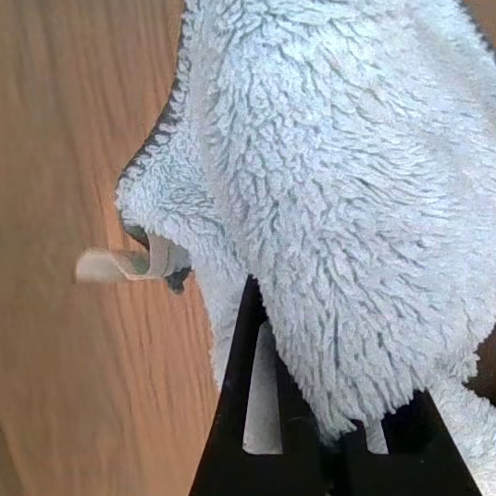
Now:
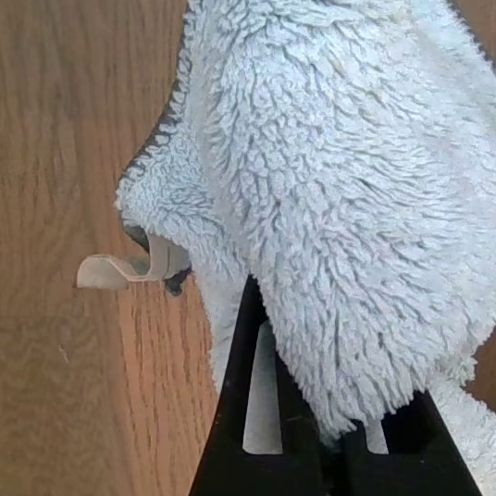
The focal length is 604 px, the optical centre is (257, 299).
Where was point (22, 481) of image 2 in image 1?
[15, 387]
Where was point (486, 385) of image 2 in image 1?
hidden
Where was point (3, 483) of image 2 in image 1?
out of view
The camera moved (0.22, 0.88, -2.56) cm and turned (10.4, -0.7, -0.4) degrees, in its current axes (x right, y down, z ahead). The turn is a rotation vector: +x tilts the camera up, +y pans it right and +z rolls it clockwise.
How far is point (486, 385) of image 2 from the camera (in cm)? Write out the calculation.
Same point in image 1: hidden, so can't triangulate
Estimated depth ≈ 51.1 cm
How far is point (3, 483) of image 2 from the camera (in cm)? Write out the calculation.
Same point in image 1: out of view, so can't triangulate
Estimated depth ≈ 57.5 cm
